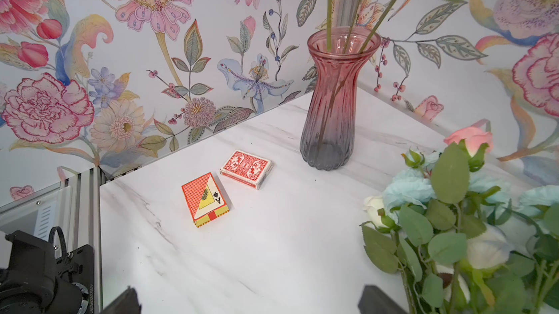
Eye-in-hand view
> Should a centred tool travel towards or away from the right side of the frame to grab the long green stem located at column 370, row 35?
towards
> If the image centre were the origin and the x-axis pointed left, would the long green stem located at column 370, row 35's x value be positive or negative?
negative
> Trimming the picture strip by strip from its top, does the vase located at column 330, row 123 survive longer than the long green stem located at column 370, row 35?
yes
